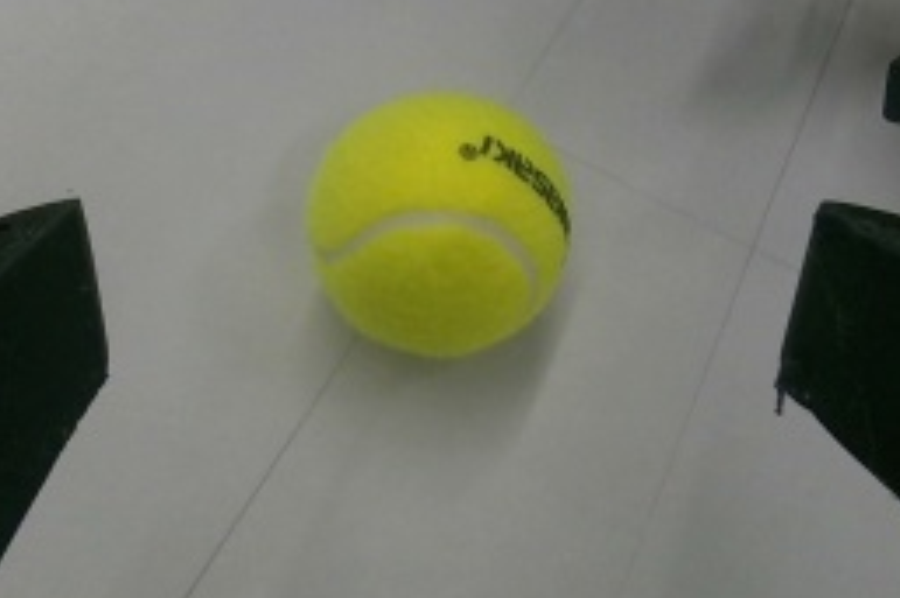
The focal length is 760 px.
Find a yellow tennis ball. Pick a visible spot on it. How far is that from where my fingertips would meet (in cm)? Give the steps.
Where the fingertips would meet: at (429, 268), depth ≈ 10.8 cm
Yellow tennis ball: at (439, 215), depth ≈ 16.5 cm
Forward = object depth - fingertip depth = 16.5 - 10.8 = 5.7 cm
Right of the fingertips ≈ 0.5 cm
Down from the fingertips ≈ -1.4 cm
Straight-line distance = sqrt(forward^2 + right^2 + down^2) = sqrt(5.7^2 + 0.5^2 + (-1.4)^2) = 5.9 cm
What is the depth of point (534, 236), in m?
0.172
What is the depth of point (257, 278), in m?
0.221
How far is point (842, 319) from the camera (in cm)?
8.4
